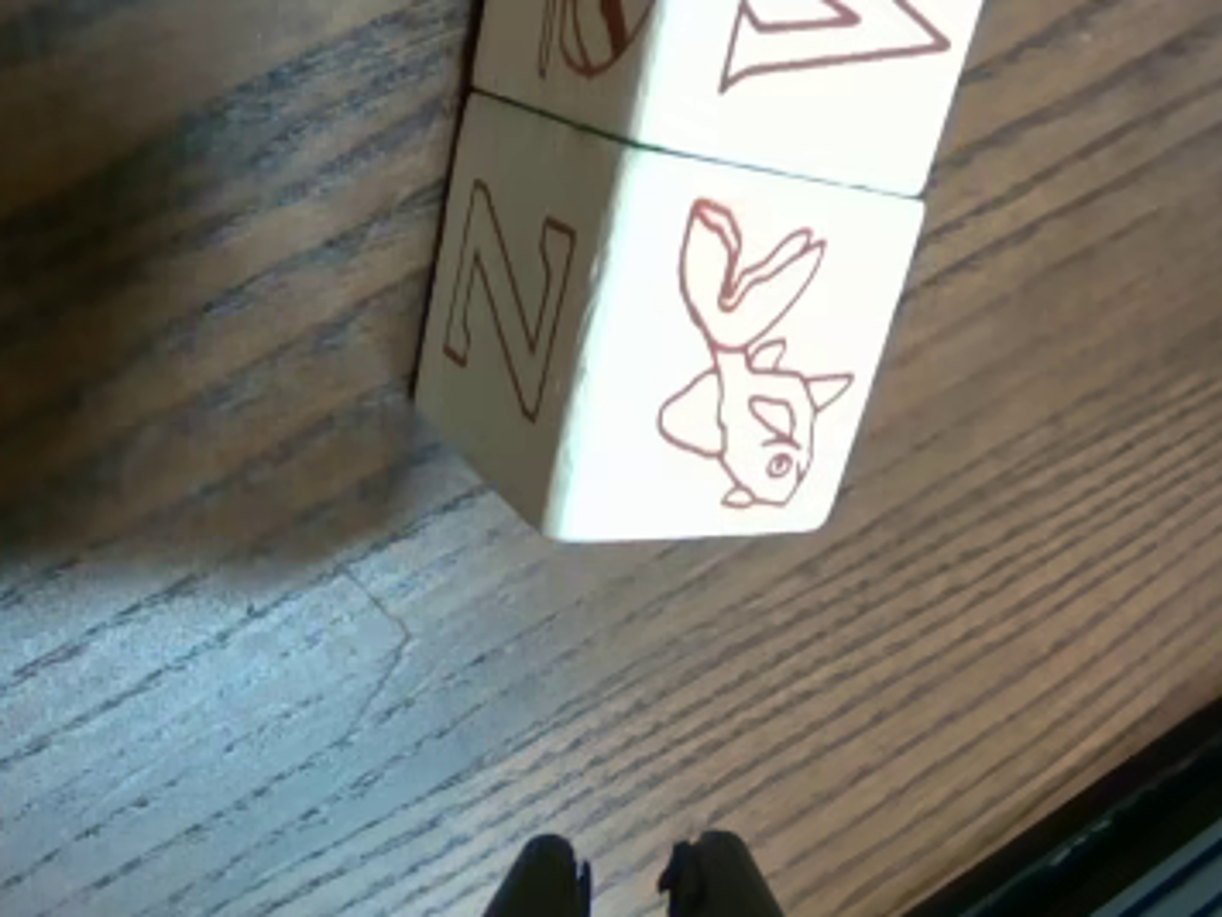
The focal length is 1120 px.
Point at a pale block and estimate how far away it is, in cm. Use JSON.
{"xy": [664, 286], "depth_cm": 8.1}
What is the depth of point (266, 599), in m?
0.11
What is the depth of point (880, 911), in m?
0.20
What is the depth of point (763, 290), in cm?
8.6
